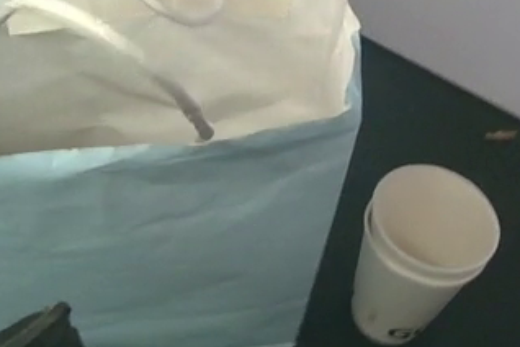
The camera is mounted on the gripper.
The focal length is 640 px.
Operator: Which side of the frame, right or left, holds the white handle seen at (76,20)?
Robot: left
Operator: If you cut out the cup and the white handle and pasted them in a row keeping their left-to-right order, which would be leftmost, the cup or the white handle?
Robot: the white handle
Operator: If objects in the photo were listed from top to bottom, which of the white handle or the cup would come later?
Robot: the cup
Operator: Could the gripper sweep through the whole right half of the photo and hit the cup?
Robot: yes
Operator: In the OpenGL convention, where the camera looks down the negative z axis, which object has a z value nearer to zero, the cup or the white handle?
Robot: the white handle
